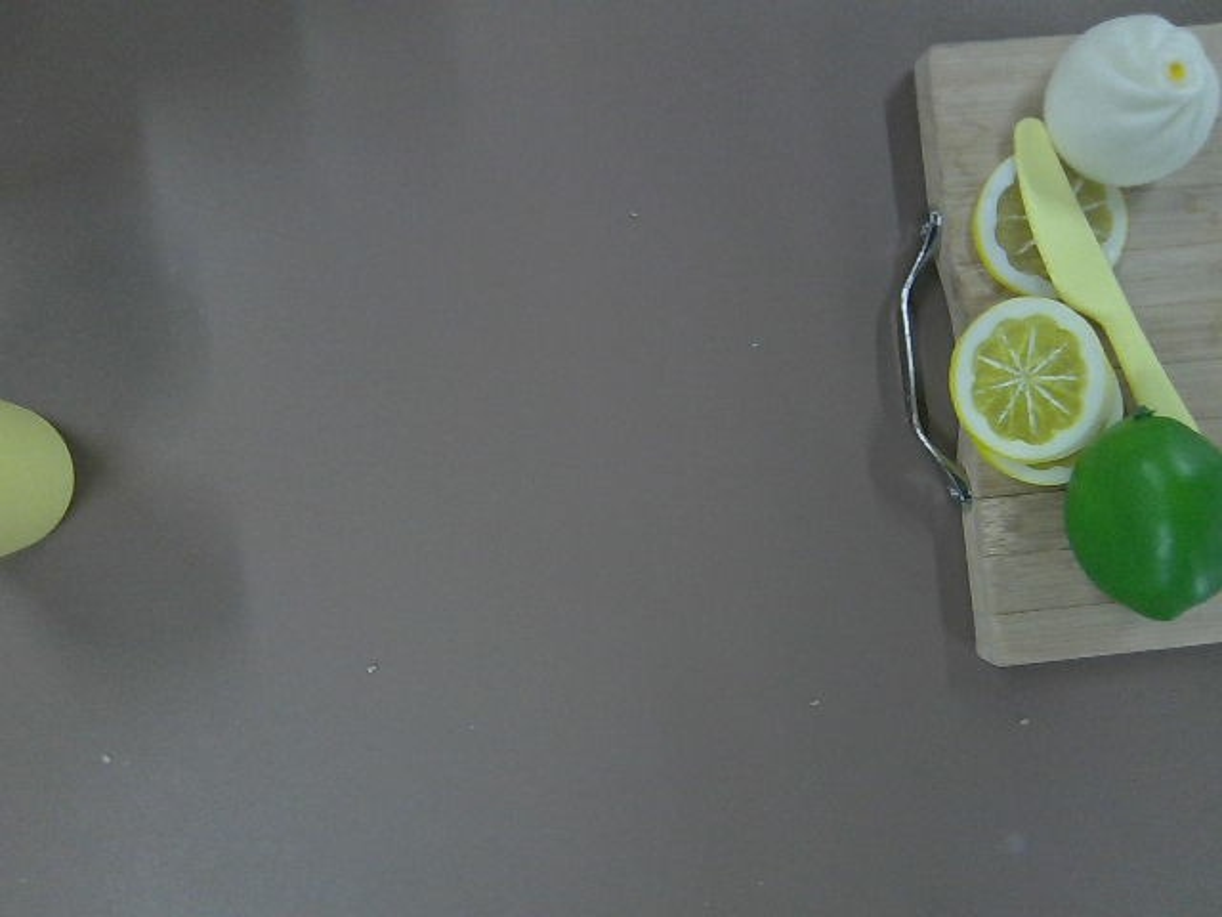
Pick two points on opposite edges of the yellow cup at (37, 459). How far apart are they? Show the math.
Real span ≈ 4.6 cm
Opposite edges: (37, 415), (37, 541)
Span in pixels = 541 - 415 = 126 px
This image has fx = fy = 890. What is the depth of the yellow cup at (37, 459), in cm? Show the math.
Distance = focal length * real span / span in pixels = 890 * 4.6 / 126 = 32.5 cm
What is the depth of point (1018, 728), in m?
0.353
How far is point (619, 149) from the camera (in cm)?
34.9
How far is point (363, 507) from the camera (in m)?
0.346
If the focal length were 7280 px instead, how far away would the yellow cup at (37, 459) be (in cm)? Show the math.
Distance = focal length * real span / span in pixels = 7280 * 4.6 / 126 = 265.8 cm
